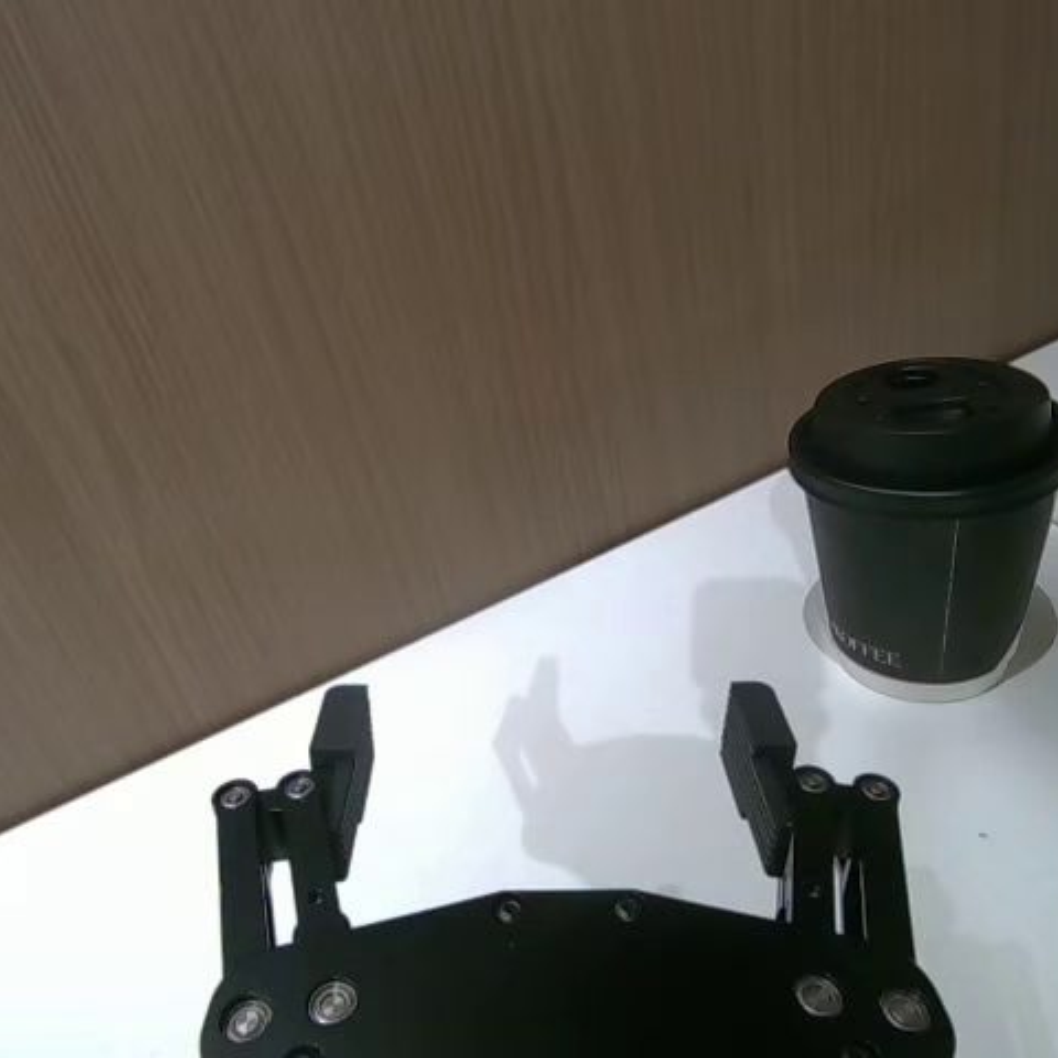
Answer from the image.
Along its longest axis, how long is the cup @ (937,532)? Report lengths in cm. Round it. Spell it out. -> eleven centimetres
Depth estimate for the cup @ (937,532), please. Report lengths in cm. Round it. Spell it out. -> twenty-six centimetres
